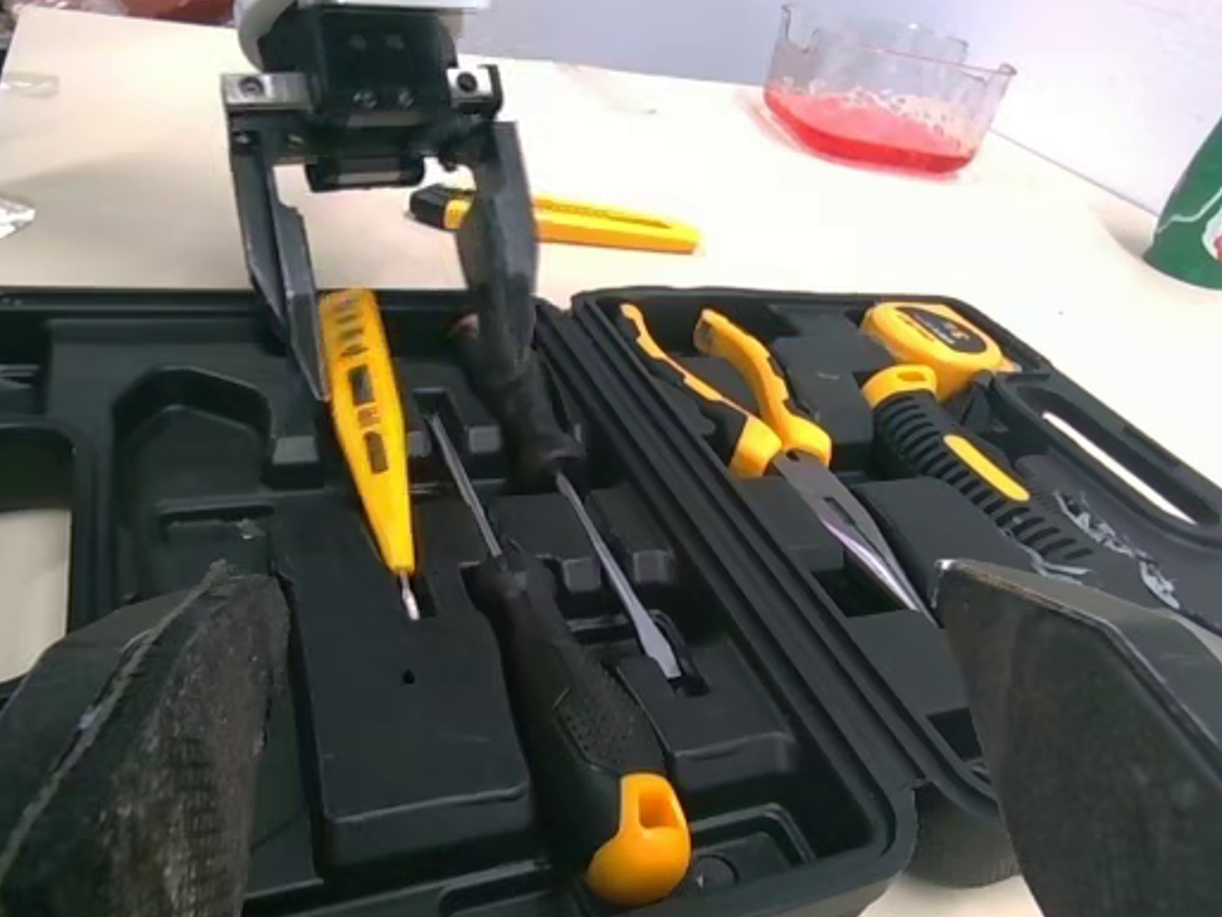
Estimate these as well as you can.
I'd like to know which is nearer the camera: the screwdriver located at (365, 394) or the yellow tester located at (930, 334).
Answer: the screwdriver
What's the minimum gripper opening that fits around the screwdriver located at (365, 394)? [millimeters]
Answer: 16 mm
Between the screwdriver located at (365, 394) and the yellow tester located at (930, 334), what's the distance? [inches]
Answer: 9 in
